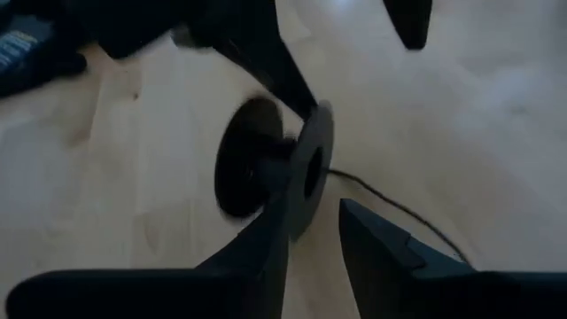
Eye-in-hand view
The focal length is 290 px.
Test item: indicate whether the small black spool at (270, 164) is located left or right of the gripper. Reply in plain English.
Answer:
To bring the tool in line with the small black spool at (270, 164), nudge it left.
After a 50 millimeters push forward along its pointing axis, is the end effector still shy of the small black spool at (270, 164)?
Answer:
no
